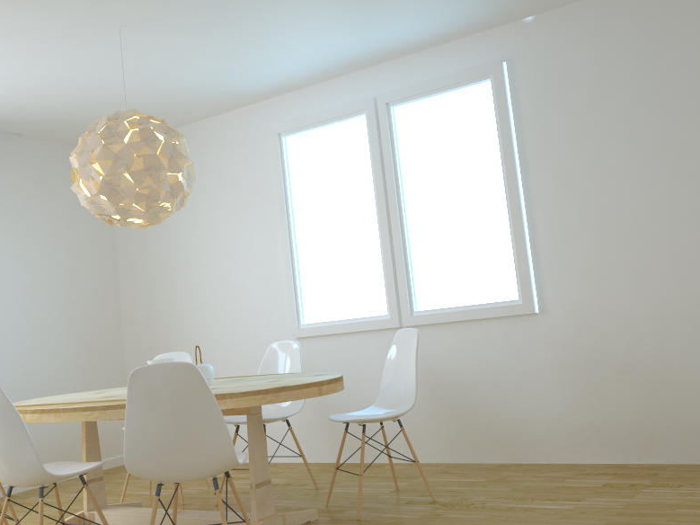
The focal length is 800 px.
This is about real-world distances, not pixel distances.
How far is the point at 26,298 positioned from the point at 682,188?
15.7 feet

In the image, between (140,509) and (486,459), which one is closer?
(140,509)

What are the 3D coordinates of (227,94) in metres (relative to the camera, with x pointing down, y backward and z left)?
(-1.22, -5.79, 0.89)

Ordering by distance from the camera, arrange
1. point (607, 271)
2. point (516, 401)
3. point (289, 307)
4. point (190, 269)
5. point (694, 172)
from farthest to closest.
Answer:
1. point (190, 269)
2. point (289, 307)
3. point (516, 401)
4. point (607, 271)
5. point (694, 172)

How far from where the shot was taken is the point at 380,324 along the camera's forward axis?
5.38m

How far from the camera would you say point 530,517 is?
143 inches

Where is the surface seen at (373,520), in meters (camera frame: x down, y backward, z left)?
(1.26, -3.91, -0.12)

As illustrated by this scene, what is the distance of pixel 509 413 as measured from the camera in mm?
4902

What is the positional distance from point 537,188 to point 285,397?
2.19m

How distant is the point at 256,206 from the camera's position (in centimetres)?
608

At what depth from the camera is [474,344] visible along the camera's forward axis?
5.04 metres

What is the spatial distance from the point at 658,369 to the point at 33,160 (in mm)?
4919

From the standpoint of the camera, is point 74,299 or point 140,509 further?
point 74,299

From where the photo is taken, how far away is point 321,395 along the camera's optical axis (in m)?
3.57

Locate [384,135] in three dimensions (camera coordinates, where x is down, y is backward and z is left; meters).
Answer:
(-0.86, -5.36, -0.23)

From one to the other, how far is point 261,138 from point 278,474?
245cm

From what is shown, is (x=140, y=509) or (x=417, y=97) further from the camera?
(x=417, y=97)

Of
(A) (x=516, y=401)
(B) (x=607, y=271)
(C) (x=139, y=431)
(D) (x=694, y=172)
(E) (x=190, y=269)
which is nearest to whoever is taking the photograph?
(C) (x=139, y=431)

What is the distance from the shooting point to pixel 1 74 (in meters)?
4.90

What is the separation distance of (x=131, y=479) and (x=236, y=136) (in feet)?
8.82

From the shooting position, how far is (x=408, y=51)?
206 inches

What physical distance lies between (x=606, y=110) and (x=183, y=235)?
352 cm

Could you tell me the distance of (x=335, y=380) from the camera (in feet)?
12.0
